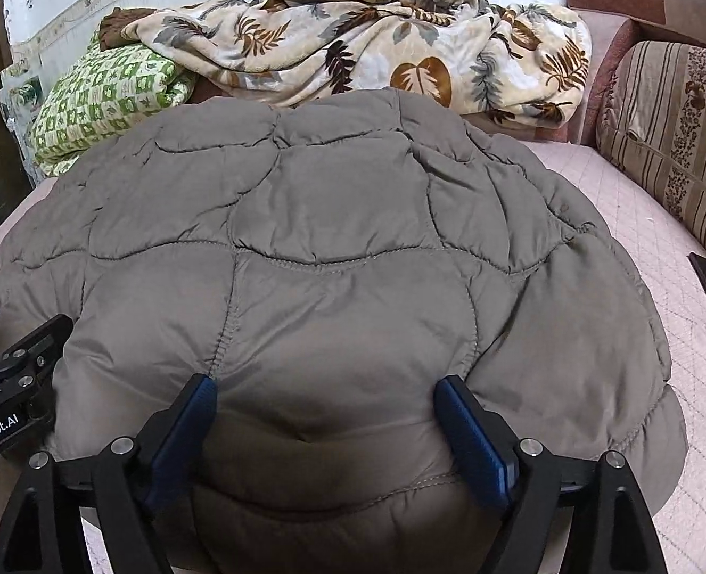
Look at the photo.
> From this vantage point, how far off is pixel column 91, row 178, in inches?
7.1 in
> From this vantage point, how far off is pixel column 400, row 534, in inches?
2.8 in
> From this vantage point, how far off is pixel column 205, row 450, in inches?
3.3 in
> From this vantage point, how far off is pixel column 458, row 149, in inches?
7.5 in
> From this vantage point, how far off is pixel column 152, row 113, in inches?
18.9 in
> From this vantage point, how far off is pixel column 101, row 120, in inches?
18.4 in
